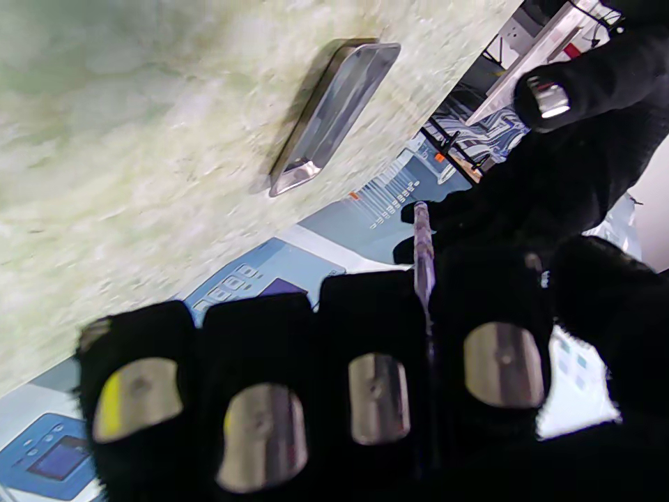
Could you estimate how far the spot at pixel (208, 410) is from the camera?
6.3 cm

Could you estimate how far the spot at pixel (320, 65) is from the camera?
37.4 cm

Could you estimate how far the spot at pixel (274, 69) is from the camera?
32.7 cm

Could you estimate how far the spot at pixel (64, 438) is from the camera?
48.3 cm

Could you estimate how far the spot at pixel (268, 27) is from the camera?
28.2 cm

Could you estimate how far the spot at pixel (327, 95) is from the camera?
40.5 cm

